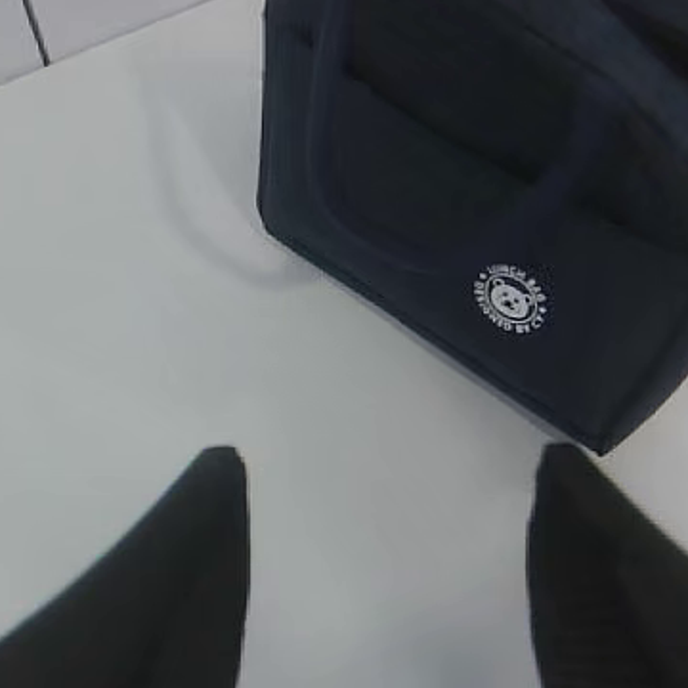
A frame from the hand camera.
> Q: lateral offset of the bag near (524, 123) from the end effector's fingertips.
5 cm right.
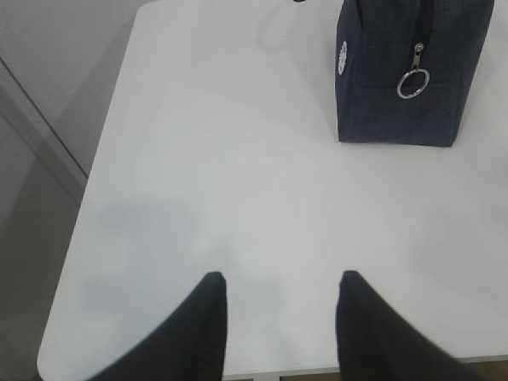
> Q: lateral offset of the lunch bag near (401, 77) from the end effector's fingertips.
11 cm right.
